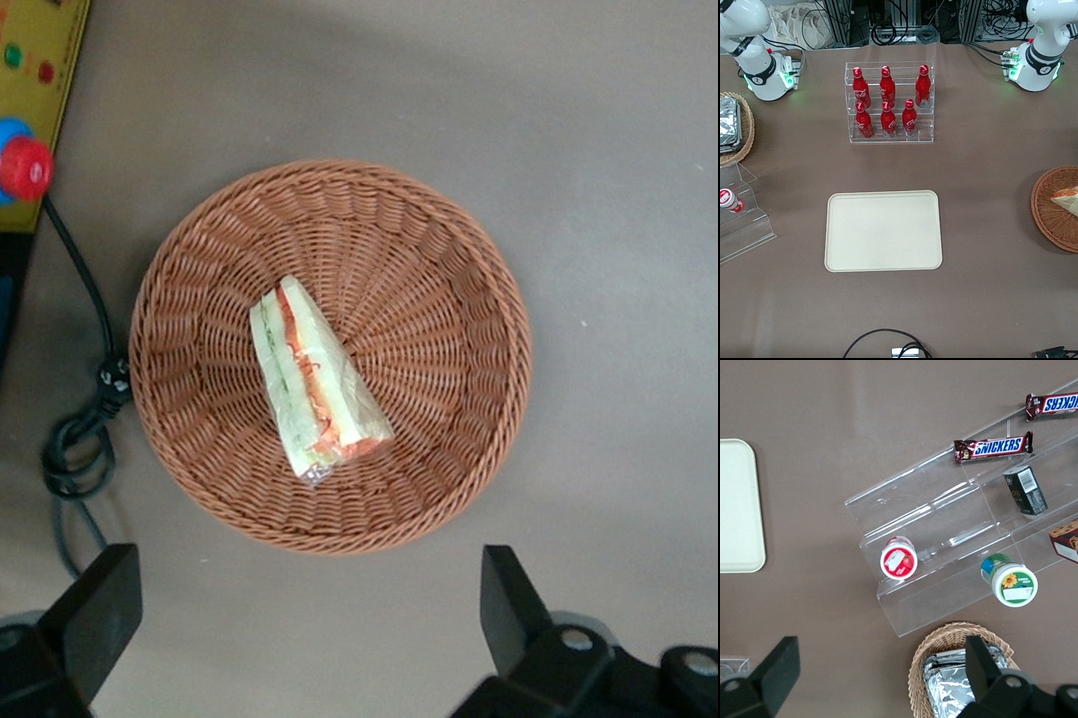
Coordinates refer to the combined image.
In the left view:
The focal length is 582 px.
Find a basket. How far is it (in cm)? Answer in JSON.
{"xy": [467, 255], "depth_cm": 40.3}
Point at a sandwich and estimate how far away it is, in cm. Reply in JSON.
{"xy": [313, 386], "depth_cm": 37.7}
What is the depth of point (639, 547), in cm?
49.4
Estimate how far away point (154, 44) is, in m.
0.435
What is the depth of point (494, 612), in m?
0.133
